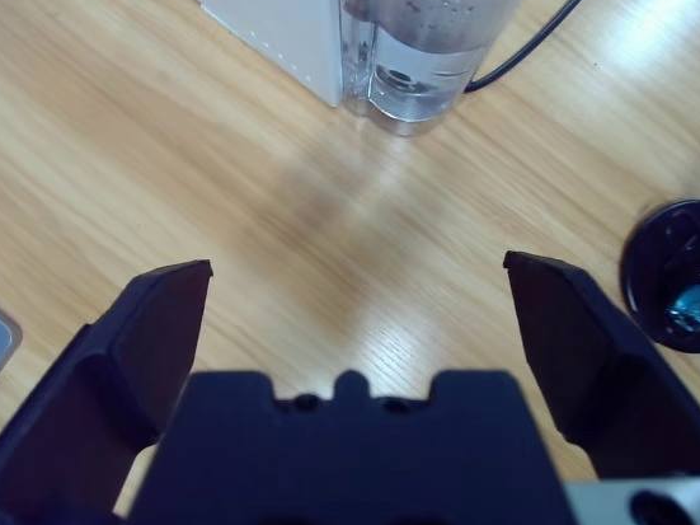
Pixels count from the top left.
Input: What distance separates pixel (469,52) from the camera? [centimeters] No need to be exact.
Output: 18
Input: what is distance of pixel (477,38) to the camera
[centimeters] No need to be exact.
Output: 17
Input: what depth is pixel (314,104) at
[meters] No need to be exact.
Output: 0.28
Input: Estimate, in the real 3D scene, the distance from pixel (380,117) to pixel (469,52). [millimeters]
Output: 91
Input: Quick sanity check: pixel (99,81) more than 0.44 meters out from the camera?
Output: no
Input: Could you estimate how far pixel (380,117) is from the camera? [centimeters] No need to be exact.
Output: 27
